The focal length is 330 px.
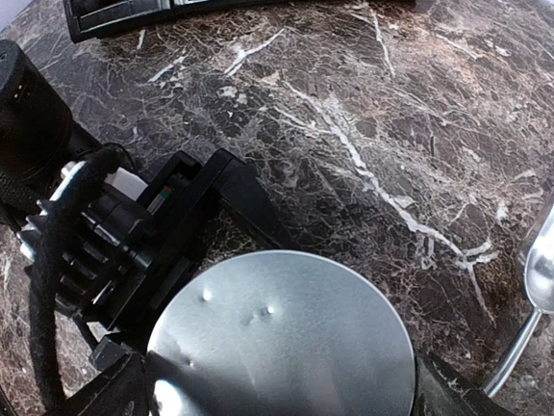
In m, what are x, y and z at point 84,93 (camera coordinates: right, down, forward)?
(-0.190, -0.112, 0.274)

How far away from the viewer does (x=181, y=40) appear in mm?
277

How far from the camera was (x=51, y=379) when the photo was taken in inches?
2.12

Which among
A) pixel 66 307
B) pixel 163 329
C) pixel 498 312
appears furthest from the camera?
pixel 498 312

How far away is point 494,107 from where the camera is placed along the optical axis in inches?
8.61

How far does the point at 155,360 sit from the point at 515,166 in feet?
0.841

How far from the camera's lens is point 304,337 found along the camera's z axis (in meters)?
0.094

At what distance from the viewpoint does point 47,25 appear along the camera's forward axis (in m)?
0.338

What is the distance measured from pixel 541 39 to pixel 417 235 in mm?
274

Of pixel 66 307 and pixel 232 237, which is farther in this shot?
pixel 232 237

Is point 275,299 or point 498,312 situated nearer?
point 275,299

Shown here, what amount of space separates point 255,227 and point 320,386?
7.9cm

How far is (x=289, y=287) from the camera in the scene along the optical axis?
0.326 ft

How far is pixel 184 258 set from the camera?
185 millimetres

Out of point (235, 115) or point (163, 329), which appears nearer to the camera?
point (163, 329)

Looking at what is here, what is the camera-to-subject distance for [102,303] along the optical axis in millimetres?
147

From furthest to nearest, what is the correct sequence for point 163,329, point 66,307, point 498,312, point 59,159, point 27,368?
1. point 27,368
2. point 498,312
3. point 59,159
4. point 163,329
5. point 66,307

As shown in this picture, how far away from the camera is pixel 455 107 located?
22.2 cm

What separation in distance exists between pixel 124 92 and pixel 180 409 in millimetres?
266

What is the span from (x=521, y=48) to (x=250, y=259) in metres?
0.330

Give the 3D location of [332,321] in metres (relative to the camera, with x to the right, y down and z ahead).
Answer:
(0.017, 0.034, 0.095)

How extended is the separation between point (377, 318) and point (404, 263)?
0.362ft

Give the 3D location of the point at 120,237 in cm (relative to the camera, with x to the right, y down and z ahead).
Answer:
(-3.8, 0.7, 7.3)
